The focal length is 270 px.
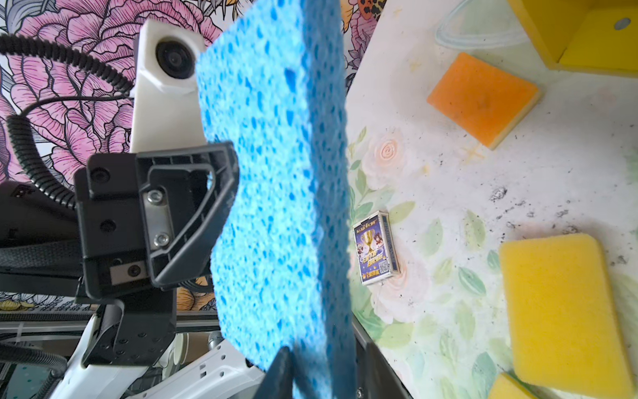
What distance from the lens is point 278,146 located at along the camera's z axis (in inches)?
3.03

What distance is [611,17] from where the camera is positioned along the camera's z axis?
238 millimetres

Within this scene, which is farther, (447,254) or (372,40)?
(372,40)

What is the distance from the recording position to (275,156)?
0.259 feet

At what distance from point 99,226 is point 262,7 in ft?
0.431

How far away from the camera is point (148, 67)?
15.8cm

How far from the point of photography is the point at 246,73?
0.084 metres

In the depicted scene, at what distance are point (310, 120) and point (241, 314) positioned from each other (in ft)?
0.278

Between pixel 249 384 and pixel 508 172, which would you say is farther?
pixel 249 384

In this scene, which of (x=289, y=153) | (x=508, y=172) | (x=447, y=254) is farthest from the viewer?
(x=447, y=254)

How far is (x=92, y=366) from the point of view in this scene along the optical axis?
0.753 feet

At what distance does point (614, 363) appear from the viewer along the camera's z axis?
0.185m

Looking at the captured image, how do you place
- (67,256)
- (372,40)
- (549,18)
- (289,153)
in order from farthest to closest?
(372,40), (549,18), (67,256), (289,153)

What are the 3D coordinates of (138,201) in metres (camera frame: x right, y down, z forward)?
(-0.096, 0.001, 0.148)

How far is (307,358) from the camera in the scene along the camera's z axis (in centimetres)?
8.2

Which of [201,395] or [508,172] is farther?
[201,395]

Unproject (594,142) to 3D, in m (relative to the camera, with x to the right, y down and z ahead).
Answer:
(0.249, -0.048, 0.238)

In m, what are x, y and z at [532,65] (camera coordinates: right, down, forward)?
(0.235, -0.138, 0.294)

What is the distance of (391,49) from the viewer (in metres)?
0.488

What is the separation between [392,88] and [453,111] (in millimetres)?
153

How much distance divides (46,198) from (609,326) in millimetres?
403

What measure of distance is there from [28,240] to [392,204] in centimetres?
37.7
